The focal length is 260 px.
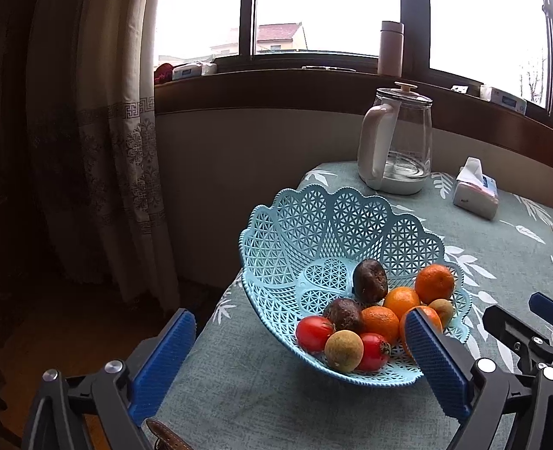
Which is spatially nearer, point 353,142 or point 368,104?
point 368,104

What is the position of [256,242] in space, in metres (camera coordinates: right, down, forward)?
(-0.017, 0.014, 0.223)

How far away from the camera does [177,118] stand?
788mm

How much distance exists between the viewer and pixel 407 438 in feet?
0.399

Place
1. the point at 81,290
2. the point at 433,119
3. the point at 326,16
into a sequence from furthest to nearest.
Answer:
the point at 81,290
the point at 326,16
the point at 433,119

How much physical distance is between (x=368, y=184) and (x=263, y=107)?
1.284 feet

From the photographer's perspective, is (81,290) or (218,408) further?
(81,290)

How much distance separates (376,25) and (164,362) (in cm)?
91.7

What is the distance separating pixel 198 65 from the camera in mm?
693

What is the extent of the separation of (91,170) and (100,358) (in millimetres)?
774

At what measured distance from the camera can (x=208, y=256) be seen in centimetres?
103.8

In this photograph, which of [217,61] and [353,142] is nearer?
[353,142]

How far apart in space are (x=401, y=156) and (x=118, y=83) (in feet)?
2.743

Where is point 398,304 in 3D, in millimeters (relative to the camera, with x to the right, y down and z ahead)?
(105, 68, 200)

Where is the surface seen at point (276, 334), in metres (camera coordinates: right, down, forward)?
(-0.001, 0.063, 0.142)

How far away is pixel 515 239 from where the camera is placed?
31.4 centimetres

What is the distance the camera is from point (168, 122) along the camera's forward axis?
31.70 inches

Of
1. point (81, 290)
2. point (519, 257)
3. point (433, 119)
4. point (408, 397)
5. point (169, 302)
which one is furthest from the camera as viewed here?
point (81, 290)

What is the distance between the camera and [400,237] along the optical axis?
27.8 cm

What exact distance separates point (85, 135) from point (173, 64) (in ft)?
1.370

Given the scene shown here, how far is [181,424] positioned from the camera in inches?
5.52

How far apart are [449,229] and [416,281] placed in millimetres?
191

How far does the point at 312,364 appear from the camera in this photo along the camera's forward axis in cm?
13.5
